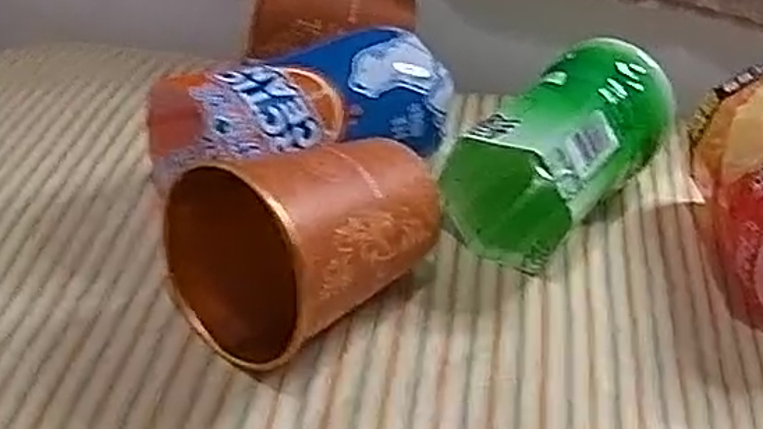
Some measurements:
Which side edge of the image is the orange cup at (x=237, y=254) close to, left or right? left
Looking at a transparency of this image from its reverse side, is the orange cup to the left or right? right
